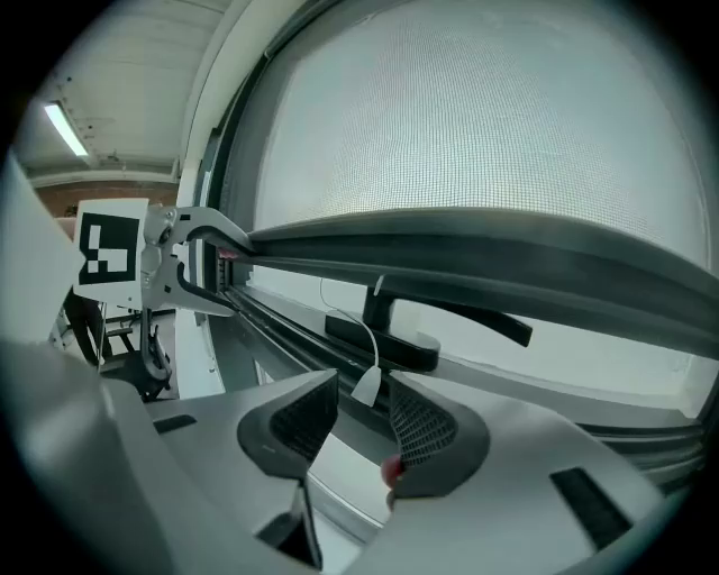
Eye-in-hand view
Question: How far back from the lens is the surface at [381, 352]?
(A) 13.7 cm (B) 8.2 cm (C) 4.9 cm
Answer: A

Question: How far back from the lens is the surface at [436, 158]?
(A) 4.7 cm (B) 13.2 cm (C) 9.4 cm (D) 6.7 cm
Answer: B

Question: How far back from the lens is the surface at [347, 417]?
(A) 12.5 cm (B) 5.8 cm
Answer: A

